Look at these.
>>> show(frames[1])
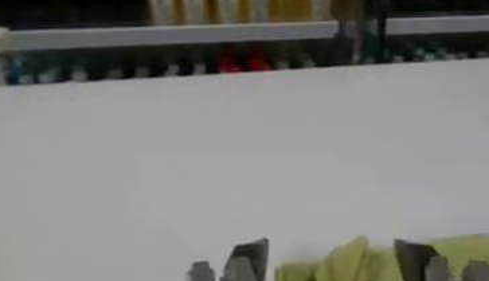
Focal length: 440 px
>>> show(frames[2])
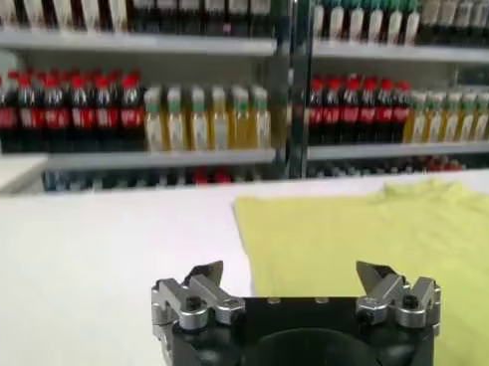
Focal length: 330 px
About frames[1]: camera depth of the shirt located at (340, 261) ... 252 mm
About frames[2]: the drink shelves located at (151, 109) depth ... 1078 mm
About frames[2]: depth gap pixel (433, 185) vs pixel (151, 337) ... 330 mm
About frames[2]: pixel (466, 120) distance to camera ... 1243 mm
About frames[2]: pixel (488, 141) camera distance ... 1281 mm
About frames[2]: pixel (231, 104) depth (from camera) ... 1141 mm
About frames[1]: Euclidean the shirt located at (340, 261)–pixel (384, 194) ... 96 mm
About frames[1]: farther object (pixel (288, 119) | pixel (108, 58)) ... pixel (108, 58)
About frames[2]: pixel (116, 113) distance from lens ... 1062 mm
